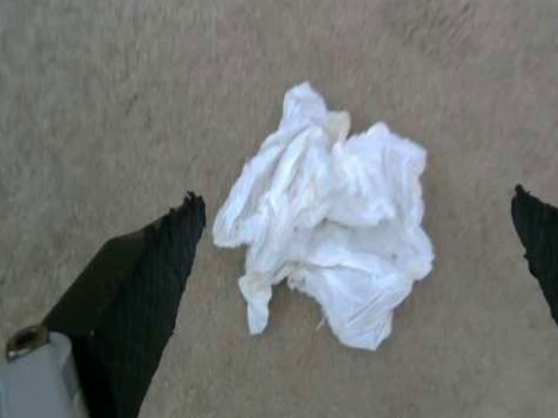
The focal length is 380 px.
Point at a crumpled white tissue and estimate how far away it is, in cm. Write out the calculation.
Position in the image: (329, 217)
Edges: (235, 181), (413, 283)
Size in the image = sqrt((413 - 235)**2 + (283 - 181)**2) = 205 px
Real size ~ 9.8 cm
Distance = focal length * real size / size in the image = 380 * 9.8 / 205 = 18.2 cm
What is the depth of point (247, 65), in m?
0.210
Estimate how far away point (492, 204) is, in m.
0.209
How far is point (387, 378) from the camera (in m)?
0.200
